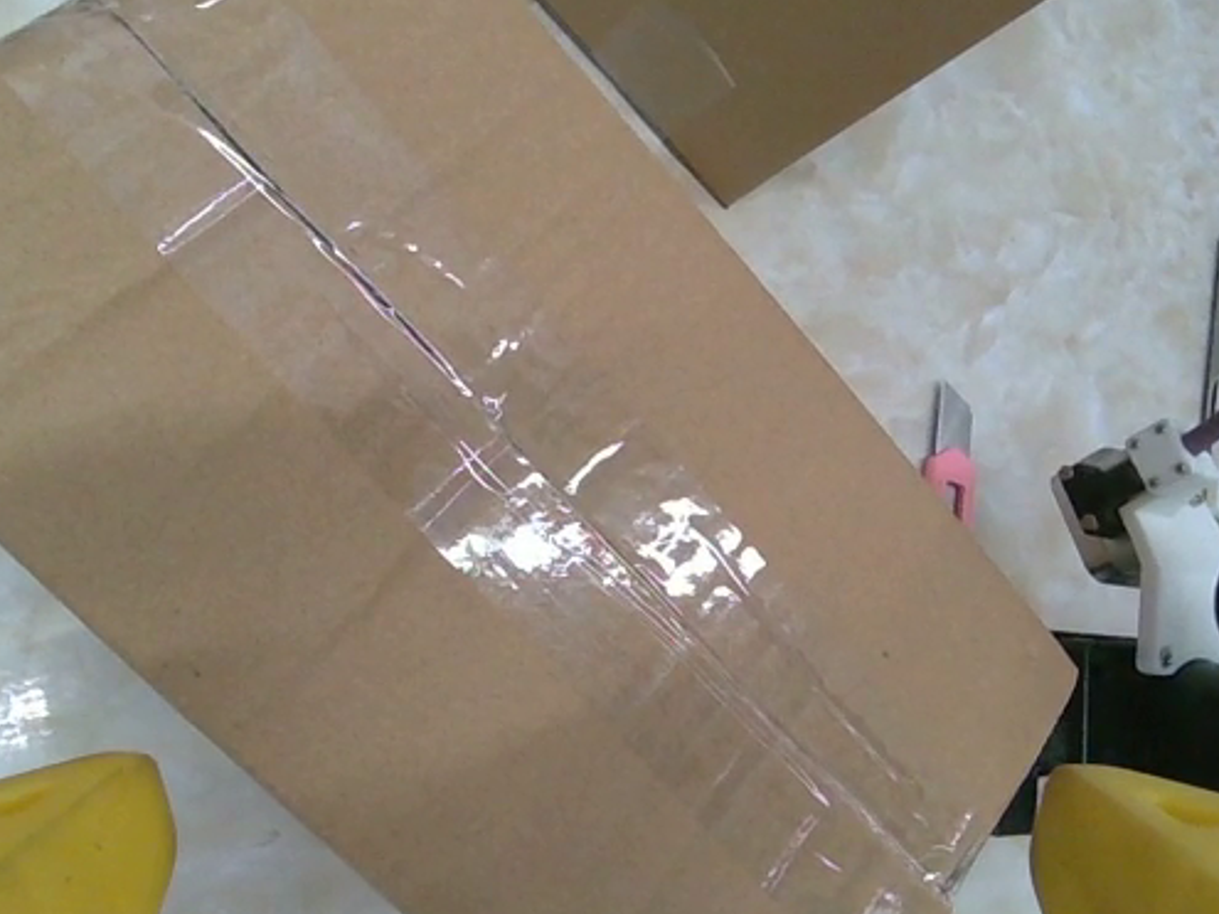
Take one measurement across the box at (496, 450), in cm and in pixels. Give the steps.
Actual span ≈ 13.1 cm
Edges: (197, 725), (722, 244)
Apparent span = √((722 - 197)² + (725 - 244)²) = 712 px
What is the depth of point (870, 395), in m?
0.42
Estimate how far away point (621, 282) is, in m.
0.19
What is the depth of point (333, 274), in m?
0.16
